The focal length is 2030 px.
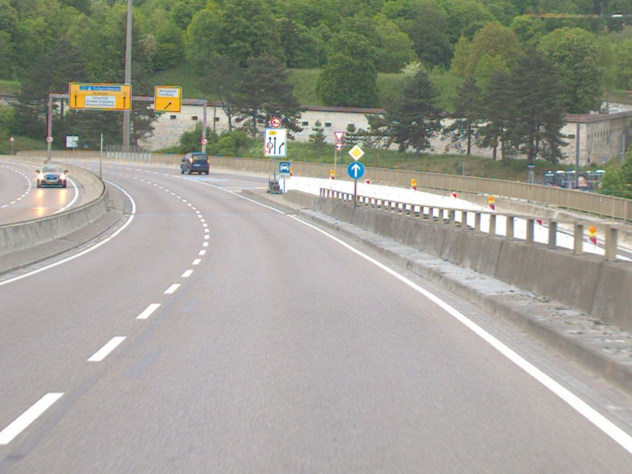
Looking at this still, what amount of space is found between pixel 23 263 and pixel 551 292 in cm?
1430

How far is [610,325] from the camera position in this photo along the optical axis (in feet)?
66.8

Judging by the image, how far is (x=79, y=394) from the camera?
1503cm

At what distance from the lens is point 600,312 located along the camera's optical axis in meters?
22.1

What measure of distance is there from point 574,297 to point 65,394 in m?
10.3

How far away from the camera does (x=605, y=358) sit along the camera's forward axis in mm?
17121

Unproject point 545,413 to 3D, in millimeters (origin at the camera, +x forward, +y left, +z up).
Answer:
(14034, -1586, -1212)

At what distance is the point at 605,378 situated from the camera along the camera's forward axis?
16548 mm

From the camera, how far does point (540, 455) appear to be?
11.8m

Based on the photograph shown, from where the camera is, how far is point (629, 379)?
51.3 feet

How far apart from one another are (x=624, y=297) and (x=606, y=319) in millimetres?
720

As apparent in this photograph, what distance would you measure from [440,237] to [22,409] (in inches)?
1244

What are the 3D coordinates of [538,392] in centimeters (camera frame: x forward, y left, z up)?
(1546, -170, -118)

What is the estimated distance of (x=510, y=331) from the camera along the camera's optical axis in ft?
72.0

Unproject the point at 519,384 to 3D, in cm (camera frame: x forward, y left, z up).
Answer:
(1611, -162, -116)

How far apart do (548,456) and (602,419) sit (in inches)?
71.4

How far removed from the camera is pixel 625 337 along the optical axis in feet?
61.1
